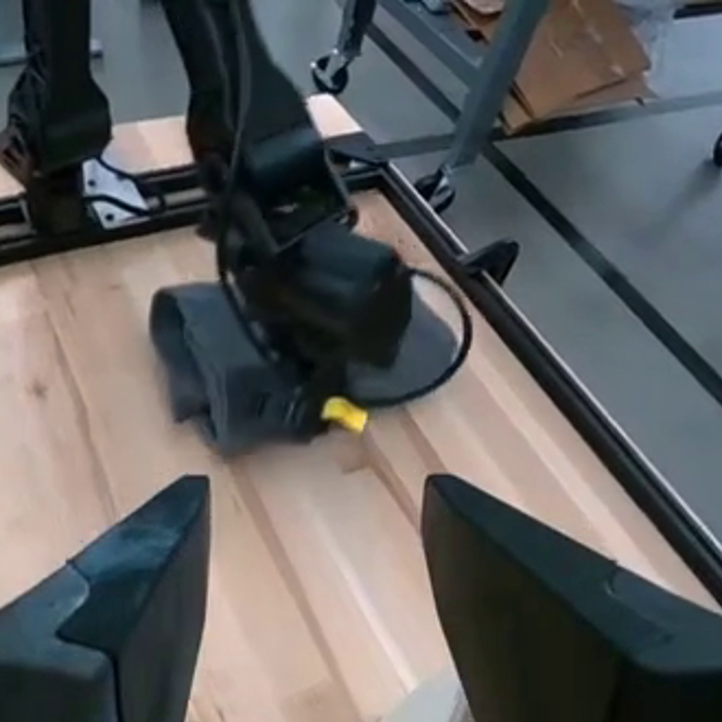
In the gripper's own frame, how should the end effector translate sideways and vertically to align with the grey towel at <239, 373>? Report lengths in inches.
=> left by 1.0in, then down by 4.6in
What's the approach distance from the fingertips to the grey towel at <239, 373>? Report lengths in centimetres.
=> 40.4cm
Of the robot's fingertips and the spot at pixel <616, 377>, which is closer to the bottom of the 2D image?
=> the robot's fingertips
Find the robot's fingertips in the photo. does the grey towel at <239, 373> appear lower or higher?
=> higher
